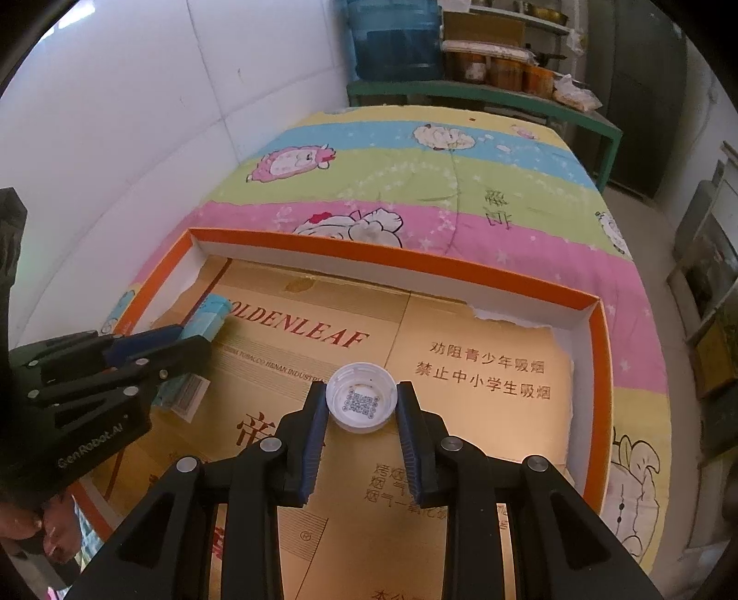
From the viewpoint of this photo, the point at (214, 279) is 8.0 in away.
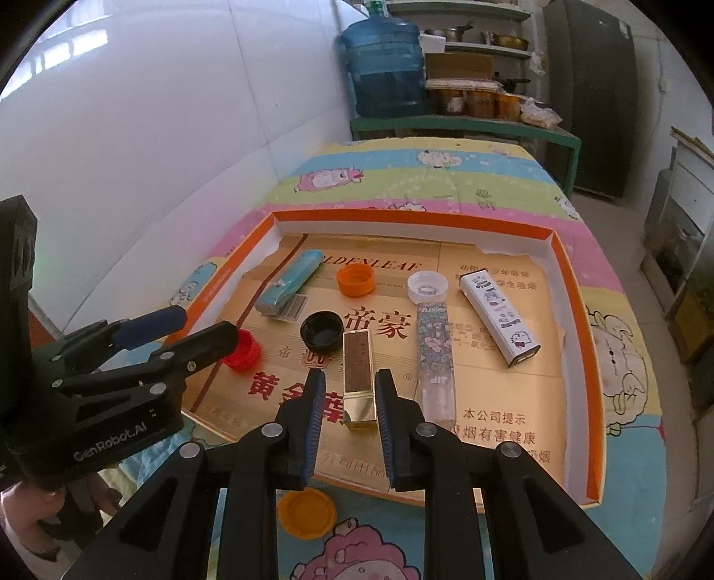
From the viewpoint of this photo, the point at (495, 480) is 2.3 in away.
